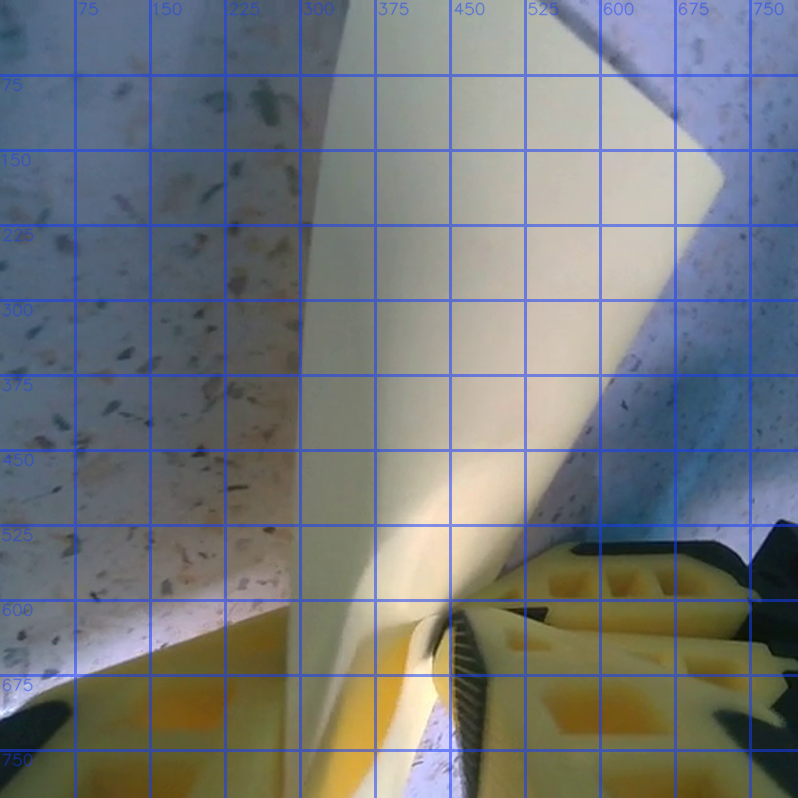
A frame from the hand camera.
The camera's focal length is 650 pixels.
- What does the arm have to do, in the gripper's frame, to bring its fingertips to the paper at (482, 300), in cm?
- 1cm right, then 4cm up, then 3cm forward
